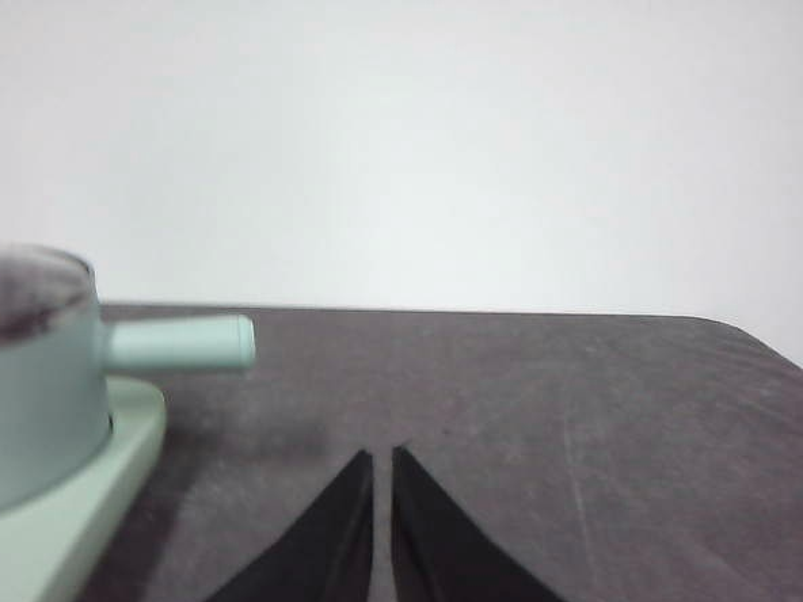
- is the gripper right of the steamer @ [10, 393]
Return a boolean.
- True
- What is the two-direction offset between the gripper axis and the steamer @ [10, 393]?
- You'd move 16.7 centimeters left and 5.8 centimeters down.
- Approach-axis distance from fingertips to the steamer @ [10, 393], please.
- Around 14.3 centimeters to go.
